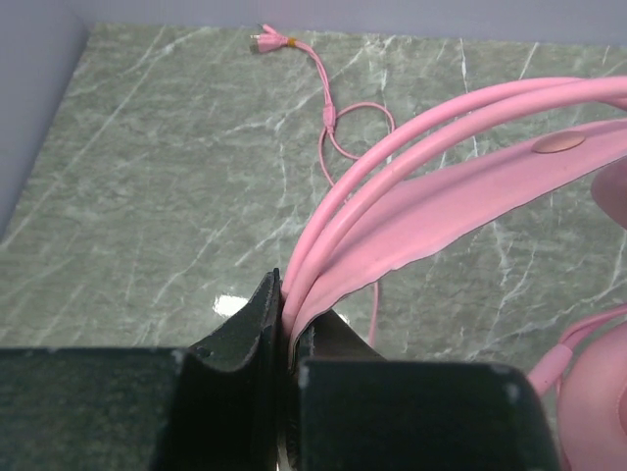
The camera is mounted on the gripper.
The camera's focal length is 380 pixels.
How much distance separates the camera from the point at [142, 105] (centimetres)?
51.9 cm

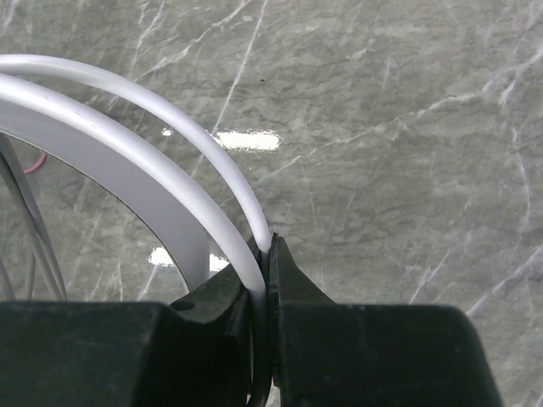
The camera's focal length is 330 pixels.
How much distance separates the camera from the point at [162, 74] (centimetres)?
32.1 cm

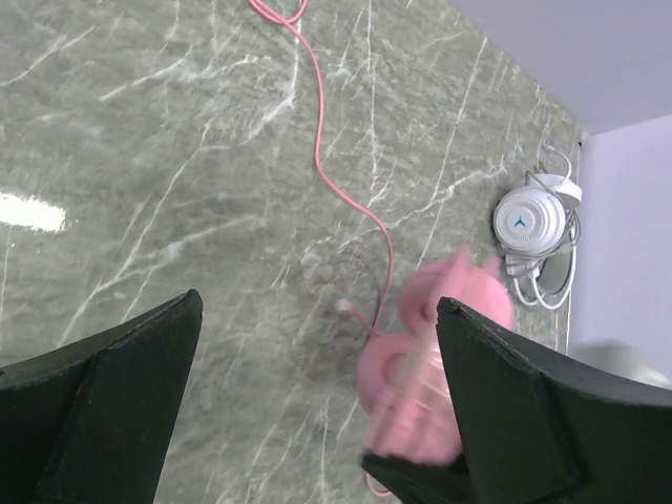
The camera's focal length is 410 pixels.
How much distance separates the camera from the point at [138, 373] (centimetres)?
10.3 cm

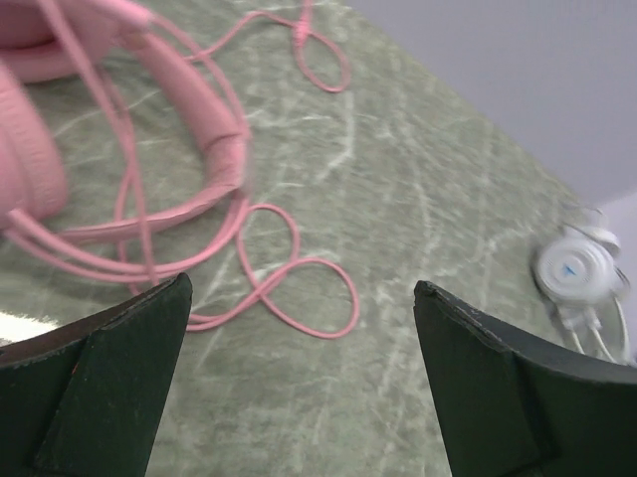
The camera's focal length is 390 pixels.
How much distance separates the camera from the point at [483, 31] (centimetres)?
56.3 cm

